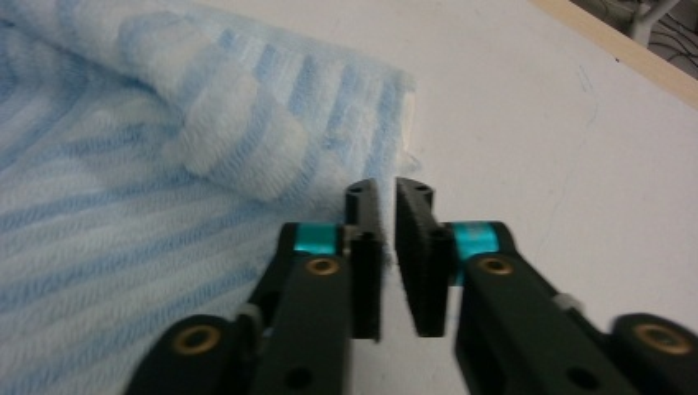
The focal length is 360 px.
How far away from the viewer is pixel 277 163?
11.3cm

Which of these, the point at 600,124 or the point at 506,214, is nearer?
the point at 506,214

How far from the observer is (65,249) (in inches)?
4.22

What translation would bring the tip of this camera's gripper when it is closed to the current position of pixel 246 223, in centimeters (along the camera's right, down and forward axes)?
(-4.3, 0.2, 0.6)

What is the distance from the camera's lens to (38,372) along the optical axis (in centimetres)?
9.3

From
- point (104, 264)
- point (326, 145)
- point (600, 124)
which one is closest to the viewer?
point (104, 264)

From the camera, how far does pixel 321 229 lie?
0.080 metres

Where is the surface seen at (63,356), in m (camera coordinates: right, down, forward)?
(-0.077, 0.043, 0.096)

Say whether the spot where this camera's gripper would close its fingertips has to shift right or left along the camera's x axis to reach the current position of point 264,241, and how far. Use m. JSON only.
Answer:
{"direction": "left", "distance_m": 0.034}

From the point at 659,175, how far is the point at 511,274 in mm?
169

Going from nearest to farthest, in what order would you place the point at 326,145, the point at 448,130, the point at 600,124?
1. the point at 326,145
2. the point at 448,130
3. the point at 600,124

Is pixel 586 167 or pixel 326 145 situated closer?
pixel 326 145

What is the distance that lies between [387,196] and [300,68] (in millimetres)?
72

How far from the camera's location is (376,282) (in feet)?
0.258

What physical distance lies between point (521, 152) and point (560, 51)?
8.7 centimetres

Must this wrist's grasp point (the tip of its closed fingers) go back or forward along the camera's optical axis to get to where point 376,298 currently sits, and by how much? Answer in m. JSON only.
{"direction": "back", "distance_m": 0.032}

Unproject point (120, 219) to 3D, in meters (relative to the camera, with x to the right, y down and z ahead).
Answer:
(-0.073, 0.007, 0.114)

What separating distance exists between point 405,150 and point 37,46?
140 millimetres

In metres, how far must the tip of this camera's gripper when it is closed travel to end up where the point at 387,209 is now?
0.011

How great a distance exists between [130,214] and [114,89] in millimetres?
42

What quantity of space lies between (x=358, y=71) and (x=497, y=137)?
0.071 metres

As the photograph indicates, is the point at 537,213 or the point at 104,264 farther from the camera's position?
the point at 537,213

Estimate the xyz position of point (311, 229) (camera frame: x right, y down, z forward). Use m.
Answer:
(-0.008, 0.007, 0.081)

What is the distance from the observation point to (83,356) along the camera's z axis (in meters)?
0.097

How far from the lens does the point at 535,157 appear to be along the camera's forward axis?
0.539 feet

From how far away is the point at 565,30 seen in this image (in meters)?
0.217

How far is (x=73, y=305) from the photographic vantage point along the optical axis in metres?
0.101
